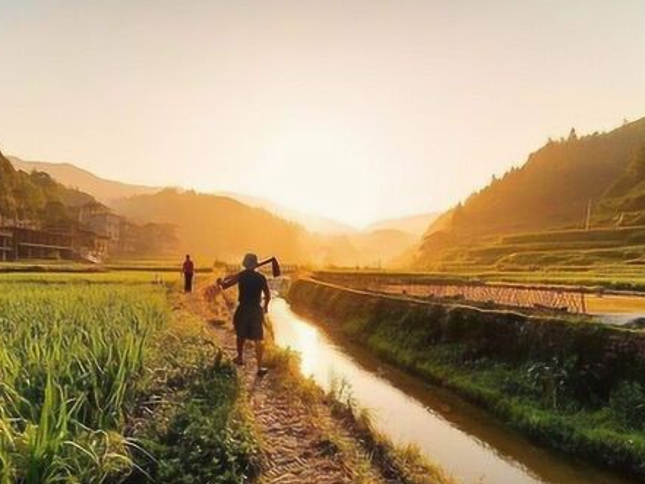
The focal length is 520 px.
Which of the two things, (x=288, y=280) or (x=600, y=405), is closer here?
(x=600, y=405)

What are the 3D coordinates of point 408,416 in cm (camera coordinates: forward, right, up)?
(1255, 205, -420)

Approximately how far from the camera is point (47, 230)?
247ft

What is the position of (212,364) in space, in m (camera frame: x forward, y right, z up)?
(9.37, -2.04, -2.27)

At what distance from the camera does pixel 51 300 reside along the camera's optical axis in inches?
520

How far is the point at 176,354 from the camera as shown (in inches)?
369

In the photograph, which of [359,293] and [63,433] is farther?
[359,293]

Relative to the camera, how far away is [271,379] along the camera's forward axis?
10809 mm

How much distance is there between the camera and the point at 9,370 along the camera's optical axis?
540 cm

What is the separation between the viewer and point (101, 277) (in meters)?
32.7

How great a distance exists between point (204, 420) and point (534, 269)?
63.0 m

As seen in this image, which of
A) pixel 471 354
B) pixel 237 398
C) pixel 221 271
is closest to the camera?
pixel 237 398

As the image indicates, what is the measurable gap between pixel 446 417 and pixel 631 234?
7215 centimetres

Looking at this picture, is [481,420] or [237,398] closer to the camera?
[237,398]

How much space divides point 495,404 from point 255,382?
6095 millimetres

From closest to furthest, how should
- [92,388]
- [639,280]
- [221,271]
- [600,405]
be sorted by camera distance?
[92,388] → [600,405] → [639,280] → [221,271]

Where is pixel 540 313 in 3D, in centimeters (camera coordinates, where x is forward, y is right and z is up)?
(1668, 677, -225)

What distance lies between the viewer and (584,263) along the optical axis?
207 feet

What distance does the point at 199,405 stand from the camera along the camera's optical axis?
6840 mm

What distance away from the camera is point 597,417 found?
10744 millimetres

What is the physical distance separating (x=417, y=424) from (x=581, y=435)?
3.28 m

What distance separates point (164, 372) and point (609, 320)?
12722 millimetres

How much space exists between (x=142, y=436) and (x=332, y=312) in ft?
85.5
